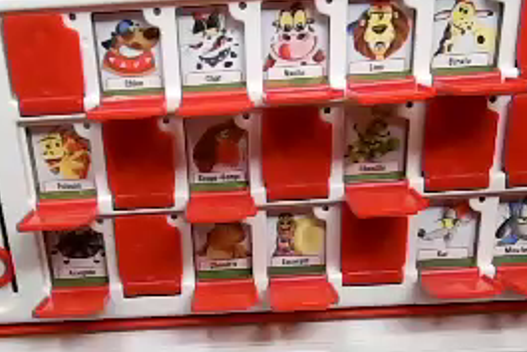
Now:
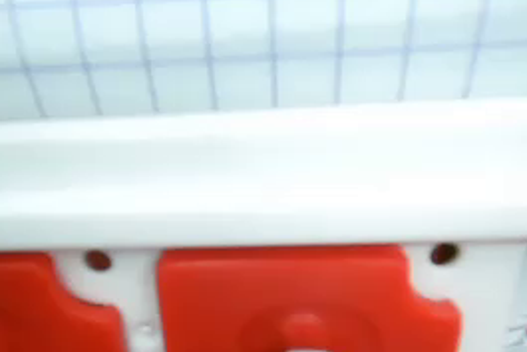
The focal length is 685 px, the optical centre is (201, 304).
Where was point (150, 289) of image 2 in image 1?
[86, 23]
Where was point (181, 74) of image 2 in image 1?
out of view
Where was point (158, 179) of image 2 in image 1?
out of view
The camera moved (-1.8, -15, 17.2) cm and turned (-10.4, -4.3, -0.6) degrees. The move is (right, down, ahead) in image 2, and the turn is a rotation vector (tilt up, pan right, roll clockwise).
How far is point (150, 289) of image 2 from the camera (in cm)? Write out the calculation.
Match in image 1: (86, 23)
Lens distortion: small
Corrected for the turn = (86, 23) rotated by (10.4, 4.3, 0.6) degrees = (134, -133)
Disparity in y = -133 - 289 = -422 px
Pixels from centre = -133 - 304 = -437 px
Depth = (focal length · move down - pixels from centre · move ahead) / disparity = (685 · (-15) - (-437) · 17.2) / (-422) = (-10275 - (-7516.4)) / (-422) = -2758.6 / (-422) = 6.5 cm
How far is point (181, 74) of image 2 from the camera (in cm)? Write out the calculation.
Match in image 1: out of view, so can't triangulate
Depth ≈ 5.4 cm
